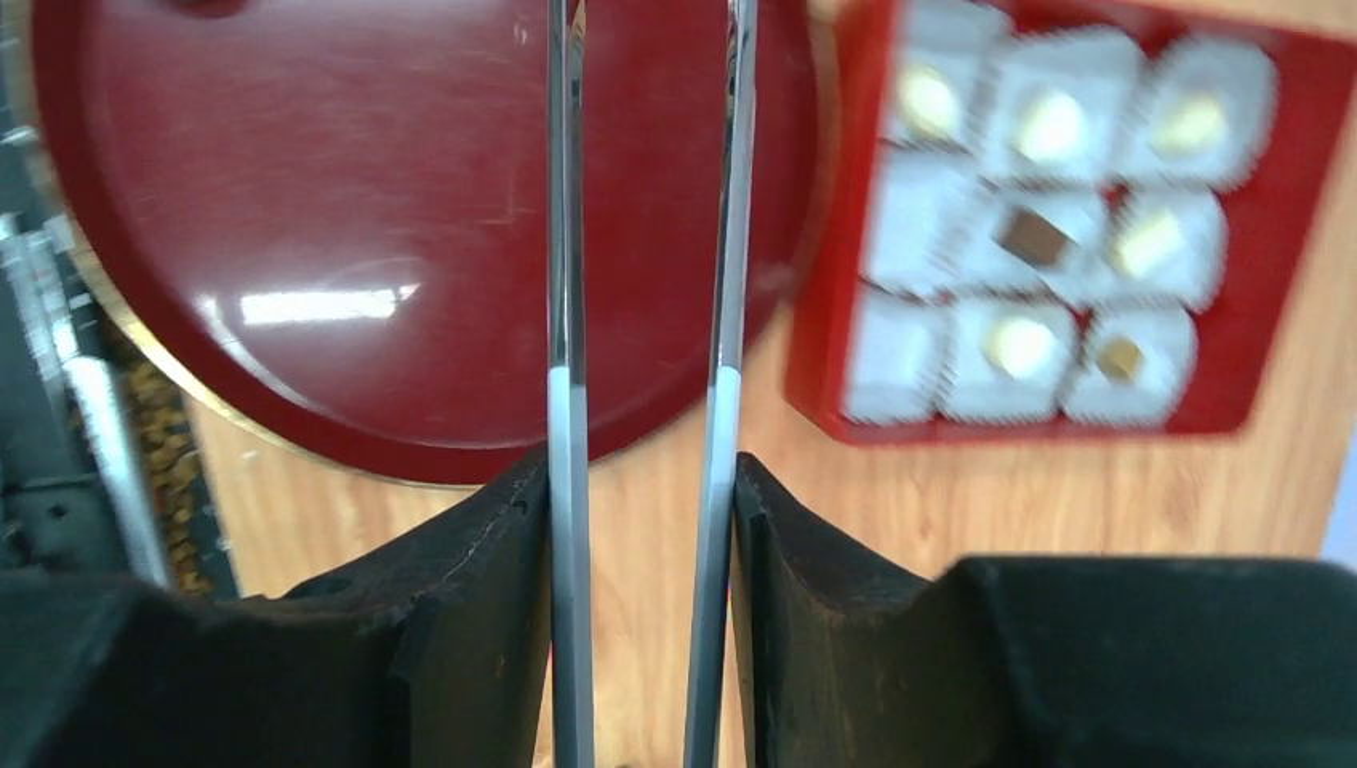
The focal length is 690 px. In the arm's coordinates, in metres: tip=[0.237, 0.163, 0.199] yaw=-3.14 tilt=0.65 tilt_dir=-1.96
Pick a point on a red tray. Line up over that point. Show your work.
Red tray: pixel (1269, 207)
Where the gripper would land: (554, 315)
Offset right in the picture ≈ 0.371 m
Offset up in the picture ≈ 0.043 m
Picture right, in the arm's axes = (cos(yaw), sin(yaw)) = (cos(-3.14), sin(-3.14)) = (-1.000, -0.002)
Picture up, in the arm's axes = (-sin(yaw), cos(yaw)) = (0.002, -1.000)
Move = offset right × picture right + offset up × picture up = 0.371 × (-1.000, -0.002) + 0.043 × (0.002, -1.000) = (-0.371, -0.044) m
Goal = tip + move = (0.237, 0.163) + (-0.371, -0.044) = (-0.134, 0.119) m
Length of the move = √((-0.371)² + (-0.044)²) = 0.374 m
Lined up to begin with (within 0.02 m)? 0.374 ≥ 0.02, so no
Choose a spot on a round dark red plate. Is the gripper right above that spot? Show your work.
Round dark red plate: pixel (298, 140)
Where the gripper would land: (554, 315)
Offset right in the picture ≈ -0.098 m
Offset up in the picture ≈ 0.077 m
Picture right, in the arm's axes = (cos(yaw), sin(yaw)) = (cos(-3.14), sin(-3.14)) = (-1.000, -0.002)
Picture up, in the arm's axes = (-sin(yaw), cos(yaw)) = (0.002, -1.000)
Move = offset right × picture right + offset up × picture up = -0.098 × (-1.000, -0.002) + 0.077 × (0.002, -1.000) = (0.098, -0.077) m
Goal = tip + move = (0.237, 0.163) + (0.098, -0.077) = (0.335, 0.086) m
Length of the move = √(0.098² + (-0.077)²) = 0.125 m
Lined up (within 0.02 m)? 0.125 ≥ 0.02, so no
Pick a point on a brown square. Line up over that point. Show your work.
Brown square: pixel (1034, 239)
Where the gripper would land: (554, 315)
Offset right in the picture ≈ 0.246 m
Offset up in the picture ≈ 0.029 m
Picture right, in the arm's axes = (cos(yaw), sin(yaw)) = (cos(-3.14), sin(-3.14)) = (-1.000, -0.002)
Picture up, in the arm's axes = (-sin(yaw), cos(yaw)) = (0.002, -1.000)
Move = offset right × picture right + offset up × picture up = 0.246 × (-1.000, -0.002) + 0.029 × (0.002, -1.000) = (-0.246, -0.029) m
Goal = tip + move = (0.237, 0.163) + (-0.246, -0.029) = (-0.009, 0.134) m
Length of the move = √((-0.246)² + (-0.029)²) = 0.248 m
Lined up to begin with (within 0.02 m)? 0.248 ≥ 0.02, so no
